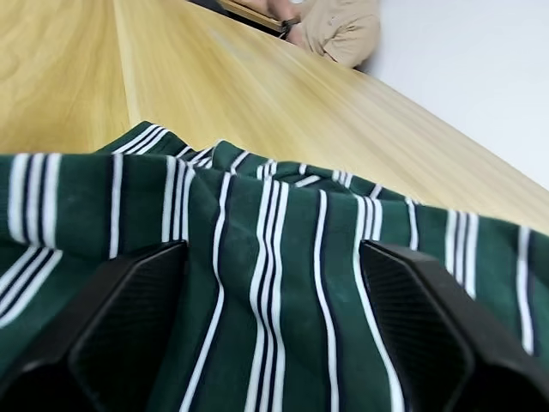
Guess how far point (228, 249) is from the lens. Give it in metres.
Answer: 0.106 metres
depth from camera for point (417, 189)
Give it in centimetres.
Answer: 29.4 centimetres
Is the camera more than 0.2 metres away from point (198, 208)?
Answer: no
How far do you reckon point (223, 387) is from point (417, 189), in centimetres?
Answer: 29.0 centimetres
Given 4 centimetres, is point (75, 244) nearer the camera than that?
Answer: no
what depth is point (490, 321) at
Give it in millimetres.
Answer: 55 millimetres
